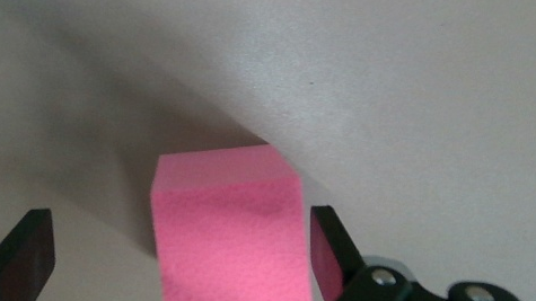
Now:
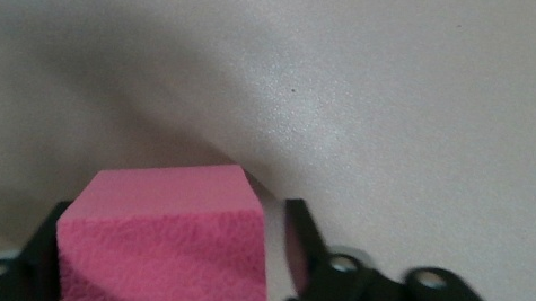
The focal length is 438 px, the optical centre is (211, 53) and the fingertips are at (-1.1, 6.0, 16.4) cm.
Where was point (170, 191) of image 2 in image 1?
[225, 167]
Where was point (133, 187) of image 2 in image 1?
[194, 166]
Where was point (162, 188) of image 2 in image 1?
[217, 165]
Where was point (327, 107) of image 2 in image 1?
[339, 95]
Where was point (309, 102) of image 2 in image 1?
[325, 92]
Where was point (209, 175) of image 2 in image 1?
[250, 154]
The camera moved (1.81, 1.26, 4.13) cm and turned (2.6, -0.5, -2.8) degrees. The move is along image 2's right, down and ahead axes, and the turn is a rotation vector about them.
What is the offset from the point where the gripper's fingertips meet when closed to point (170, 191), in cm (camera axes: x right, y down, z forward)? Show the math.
Match in image 1: (225, 167)
Lens distortion: small
Without the rotation = (225, 167) rotated by (-2.6, 0.5, 2.8) degrees = (223, 189)
Disparity in x = 223 − 170 = 53 px
Pixels from centre = 223 − 211 = 12 px
Depth = (focal length × move right − pixels from centre × move ahead) / disparity = (438 × 1.81 − 12 × 4.13) / 53 = (792.78 − 49.56) / 53 = 743.22 / 53 = 14.0 cm
Right of the camera = (x − centre x) × depth / focal length = (170 − 211) × 14.0 / 438 = -1.3 cm
Down from the camera = (y − centre y) × depth / focal length = (191 − 53) × 14.0 / 438 = 4.4 cm
From the fingertips = (right, down, depth) − fingertips = (-1.3, 4.4, 14.0) − (-1.1, 6.0, 16.4) = (-0.2, -1.6, -2.4) cm
Would closing now pinch that exact spot? no
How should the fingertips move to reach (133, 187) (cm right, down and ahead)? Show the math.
Match in image 1: (194, 166)
Lens distortion: small
Without the rotation = (194, 166) rotated by (-2.6, 0.5, 2.8) degrees = (192, 187)
Disparity in x = 192 − 133 = 59 px
Pixels from centre = 192 − 211 = -19 px
Depth = (focal length × move right − pixels from centre × move ahead) / disparity = (438 × 1.81 − (-19) × 4.13) / 59 = (792.78 − (-78.47)) / 59 = 871.25 / 59 = 14.8 cm
Right of the camera = (x − centre x) × depth / focal length = (133 − 211) × 14.8 / 438 = -2.6 cm
Down from the camera = (y − centre y) × depth / focal length = (187 − 53) × 14.8 / 438 = 4.5 cm
From the fingertips = (right, down, depth) − fingertips = (-2.6, 4.5, 14.8) − (-1.1, 6.0, 16.4) = (-1.5, -1.5, -1.6) cm
Would closing now pinch that exact spot? maybe
